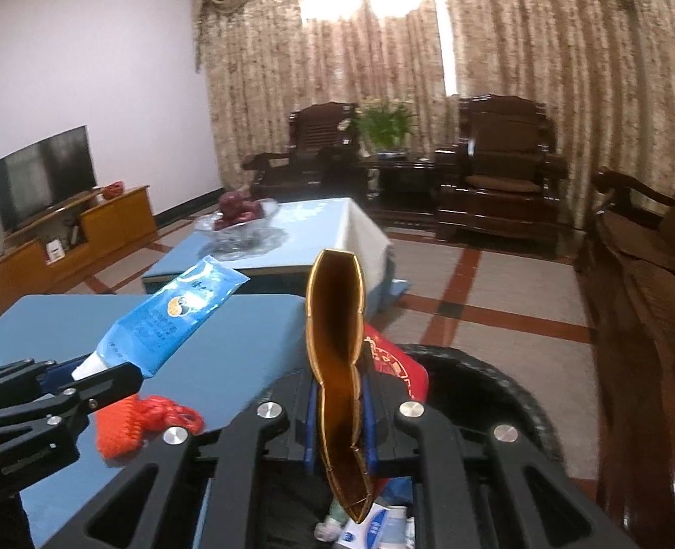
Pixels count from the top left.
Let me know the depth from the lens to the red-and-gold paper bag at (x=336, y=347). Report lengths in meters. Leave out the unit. 0.10
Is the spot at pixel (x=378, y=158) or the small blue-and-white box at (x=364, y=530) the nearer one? small blue-and-white box at (x=364, y=530)
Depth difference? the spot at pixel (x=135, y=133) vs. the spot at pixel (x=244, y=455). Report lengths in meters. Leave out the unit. 2.55
